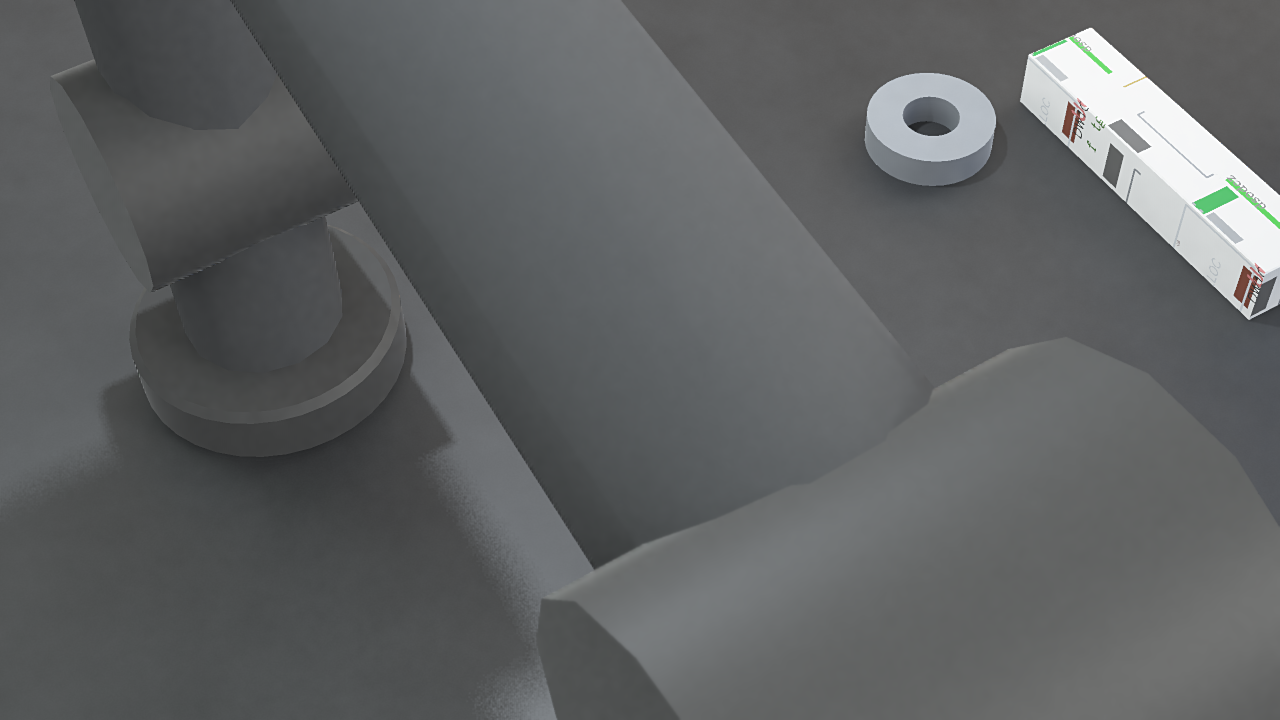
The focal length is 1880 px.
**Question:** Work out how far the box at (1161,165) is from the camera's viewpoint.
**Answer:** 1.003 m

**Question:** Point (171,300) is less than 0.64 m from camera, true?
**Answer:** no

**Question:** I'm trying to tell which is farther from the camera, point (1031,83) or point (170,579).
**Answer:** point (1031,83)

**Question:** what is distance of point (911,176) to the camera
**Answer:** 1.045 m

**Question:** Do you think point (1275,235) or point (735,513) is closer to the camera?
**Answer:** point (735,513)

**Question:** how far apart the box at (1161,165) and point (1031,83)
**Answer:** 0.103 m

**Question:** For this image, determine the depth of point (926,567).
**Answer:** 0.326 m

